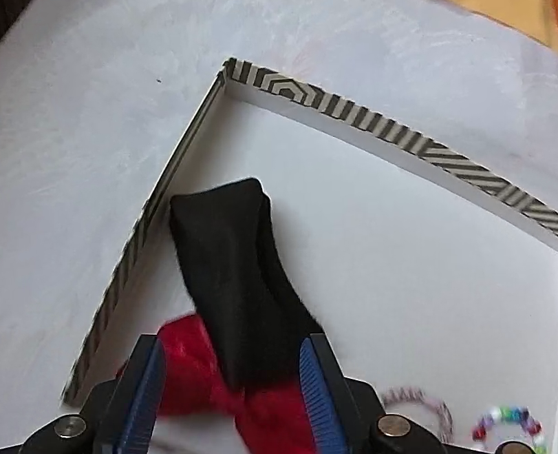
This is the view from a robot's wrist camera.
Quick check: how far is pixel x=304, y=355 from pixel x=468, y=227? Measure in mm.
Approximately 226 millimetres.
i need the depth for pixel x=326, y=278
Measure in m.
Approximately 0.244 metres.
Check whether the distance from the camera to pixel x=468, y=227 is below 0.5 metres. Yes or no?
Yes.
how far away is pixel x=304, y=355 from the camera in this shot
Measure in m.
Approximately 0.116 metres.
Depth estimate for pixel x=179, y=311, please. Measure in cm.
Approximately 21.3 centimetres.
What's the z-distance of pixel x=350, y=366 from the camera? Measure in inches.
Approximately 8.8 inches.
